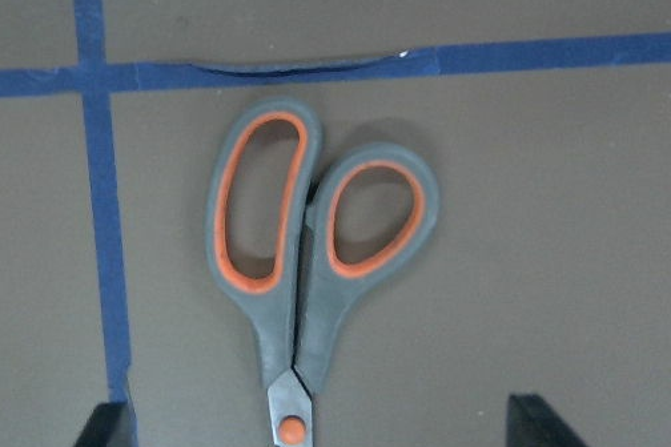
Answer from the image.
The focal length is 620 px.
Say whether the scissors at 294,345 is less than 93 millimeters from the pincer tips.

Yes.

